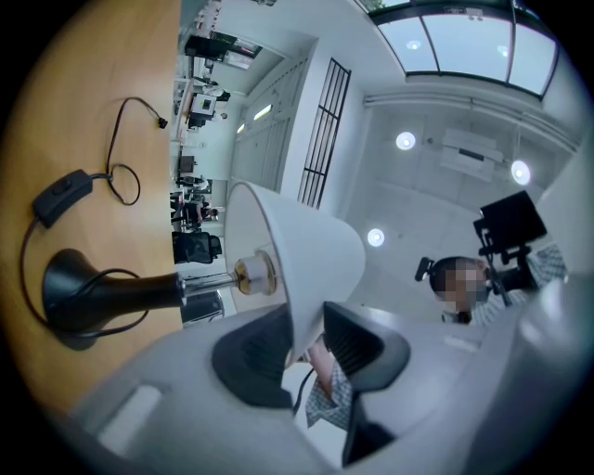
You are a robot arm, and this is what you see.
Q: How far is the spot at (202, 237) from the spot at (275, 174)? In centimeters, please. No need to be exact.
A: They're about 215 cm apart.
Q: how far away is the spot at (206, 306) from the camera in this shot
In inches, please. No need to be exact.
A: 71 in or so.
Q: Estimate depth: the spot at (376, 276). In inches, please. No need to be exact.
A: Looks like 155 in.
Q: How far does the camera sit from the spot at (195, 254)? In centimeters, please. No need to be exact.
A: About 151 cm.
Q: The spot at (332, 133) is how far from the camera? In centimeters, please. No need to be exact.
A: Depth: 301 cm.
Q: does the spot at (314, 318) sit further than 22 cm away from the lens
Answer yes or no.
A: no
